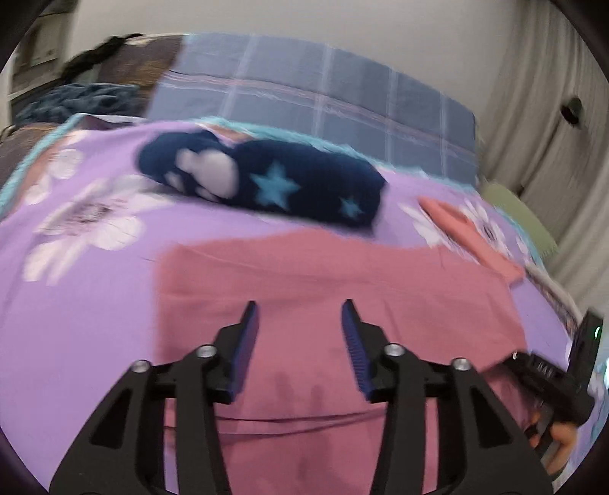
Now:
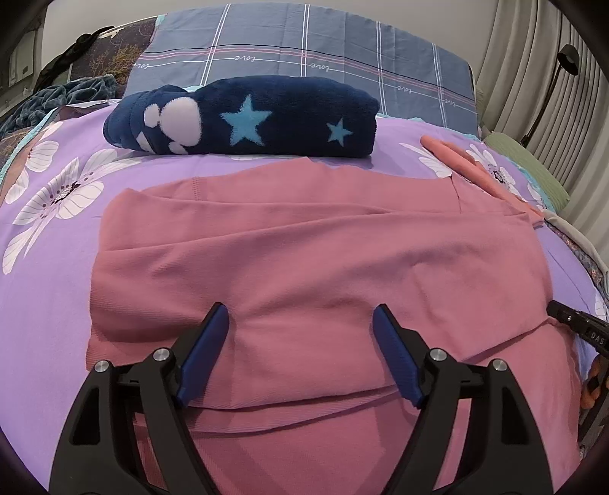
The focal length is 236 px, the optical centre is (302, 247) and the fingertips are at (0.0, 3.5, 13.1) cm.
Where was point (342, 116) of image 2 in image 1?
[353, 193]
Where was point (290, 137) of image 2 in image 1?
[309, 206]
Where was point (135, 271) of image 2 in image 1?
[190, 312]
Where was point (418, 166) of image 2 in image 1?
[411, 235]
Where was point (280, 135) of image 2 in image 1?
[301, 203]
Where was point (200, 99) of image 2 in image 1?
[234, 157]
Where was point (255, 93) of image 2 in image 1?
[285, 164]
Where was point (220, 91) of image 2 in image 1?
[253, 153]
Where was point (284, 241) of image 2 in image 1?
[305, 303]
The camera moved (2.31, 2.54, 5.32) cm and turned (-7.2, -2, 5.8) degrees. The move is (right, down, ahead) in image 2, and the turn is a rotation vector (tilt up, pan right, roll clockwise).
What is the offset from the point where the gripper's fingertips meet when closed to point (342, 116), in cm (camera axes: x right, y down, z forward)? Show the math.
In image 1: (353, 193)
Lens distortion: too large to triangulate
Estimated depth ≈ 20.1 cm
Right of the camera ≈ 3.9 cm
Down from the camera ≈ -12.7 cm
From the fingertips = (right, down, depth) - fingertips = (3.9, -12.7, 20.1) - (0.0, 3.5, 13.1) = (3.9, -16.2, 7.0) cm
Between the fingers? no
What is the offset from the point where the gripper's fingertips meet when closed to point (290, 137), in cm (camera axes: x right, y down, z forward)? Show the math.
In image 1: (309, 206)
Lens distortion: too large to triangulate
Estimated depth ≈ 21.5 cm
Right of the camera ≈ -1.2 cm
Down from the camera ≈ -10.9 cm
From the fingertips = (right, down, depth) - fingertips = (-1.2, -10.9, 21.5) - (0.0, 3.5, 13.1) = (-1.2, -14.4, 8.4) cm
Between the fingers? no
